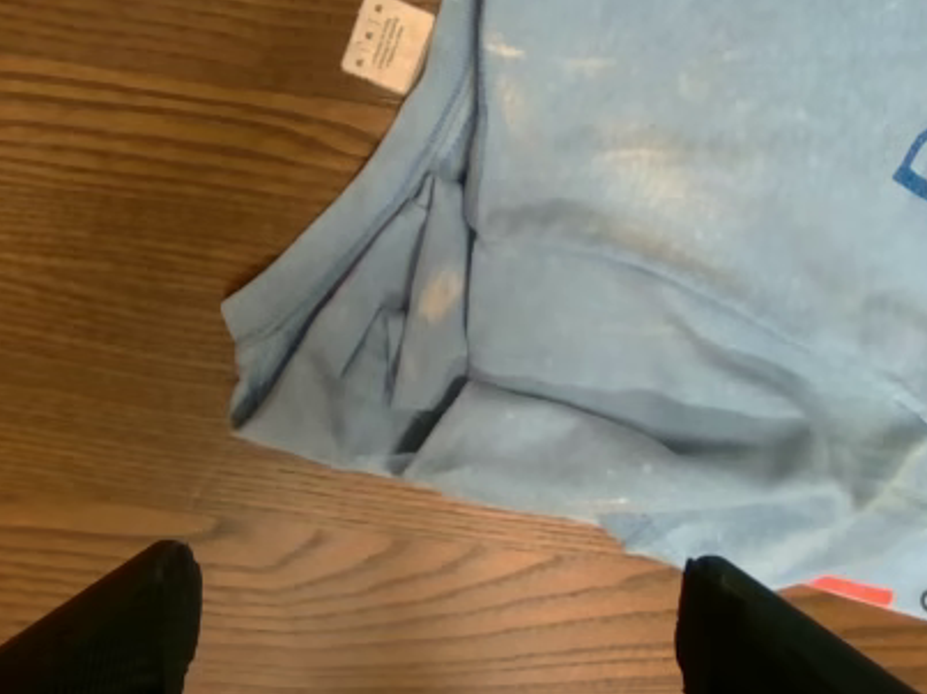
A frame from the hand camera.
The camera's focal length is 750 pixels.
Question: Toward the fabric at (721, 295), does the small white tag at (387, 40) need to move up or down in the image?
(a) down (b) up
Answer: (a) down

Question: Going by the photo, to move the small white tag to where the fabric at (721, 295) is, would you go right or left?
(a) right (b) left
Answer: (a) right

